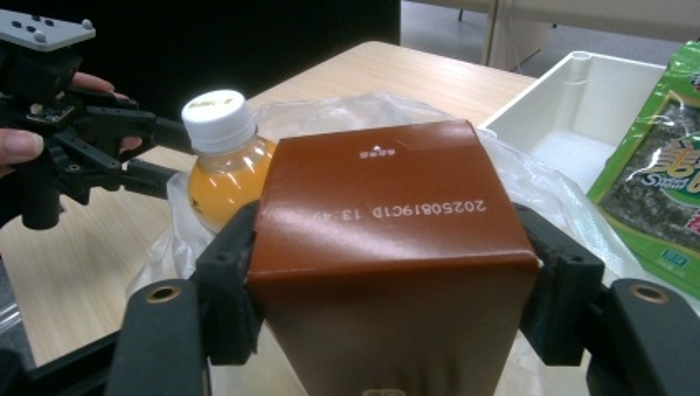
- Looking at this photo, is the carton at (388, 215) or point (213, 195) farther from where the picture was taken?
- point (213, 195)
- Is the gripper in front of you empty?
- No, it is holding a brown box.
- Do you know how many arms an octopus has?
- An octopus has eight arms.
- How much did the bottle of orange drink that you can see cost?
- Can't tell from the photo.
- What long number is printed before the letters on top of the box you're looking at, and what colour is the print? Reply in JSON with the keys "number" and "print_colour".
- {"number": "20250819", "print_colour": "white"}
